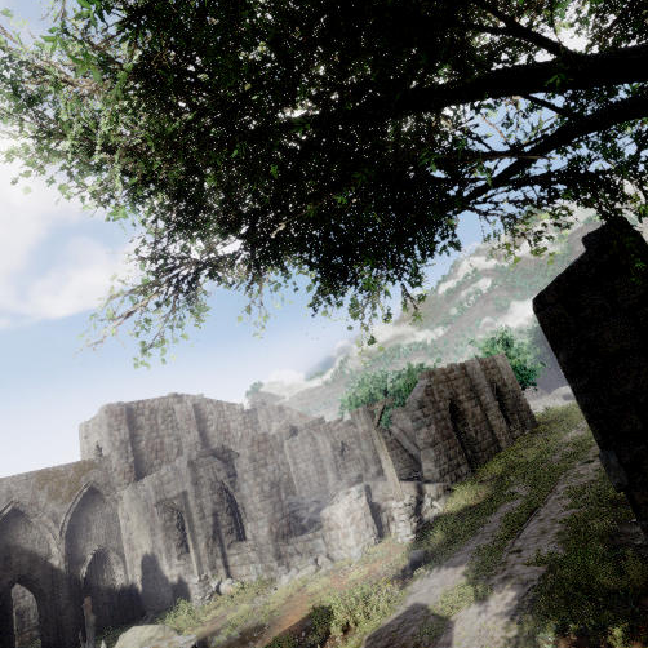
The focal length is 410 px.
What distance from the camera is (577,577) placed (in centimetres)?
767

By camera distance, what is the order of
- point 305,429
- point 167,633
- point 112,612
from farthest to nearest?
point 305,429, point 112,612, point 167,633

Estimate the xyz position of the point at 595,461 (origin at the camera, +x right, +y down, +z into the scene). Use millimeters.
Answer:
(9817, 4953, 14420)

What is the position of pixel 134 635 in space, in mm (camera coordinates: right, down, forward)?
(-6119, 10224, 14493)

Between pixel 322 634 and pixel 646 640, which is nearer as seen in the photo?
pixel 646 640

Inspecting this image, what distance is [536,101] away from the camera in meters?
2.92

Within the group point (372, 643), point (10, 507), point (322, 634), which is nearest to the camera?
point (372, 643)

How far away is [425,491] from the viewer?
18.4 meters

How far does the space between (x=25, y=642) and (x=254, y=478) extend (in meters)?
38.7

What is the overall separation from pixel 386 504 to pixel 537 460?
6949 millimetres

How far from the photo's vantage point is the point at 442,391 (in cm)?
2318

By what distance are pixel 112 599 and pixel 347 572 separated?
20660 mm

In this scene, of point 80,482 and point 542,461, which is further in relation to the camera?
point 80,482

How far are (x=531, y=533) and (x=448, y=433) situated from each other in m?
11.4

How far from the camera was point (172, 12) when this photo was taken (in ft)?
6.24

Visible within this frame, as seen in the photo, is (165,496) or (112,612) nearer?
(165,496)

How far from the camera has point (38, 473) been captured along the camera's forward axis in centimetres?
2628

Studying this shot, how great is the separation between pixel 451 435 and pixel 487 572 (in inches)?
515

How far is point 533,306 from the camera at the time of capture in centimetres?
520

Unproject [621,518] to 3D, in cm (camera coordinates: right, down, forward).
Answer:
(689, 448, 926)

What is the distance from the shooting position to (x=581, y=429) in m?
21.5

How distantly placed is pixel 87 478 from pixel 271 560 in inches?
650

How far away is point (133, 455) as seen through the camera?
3074 centimetres
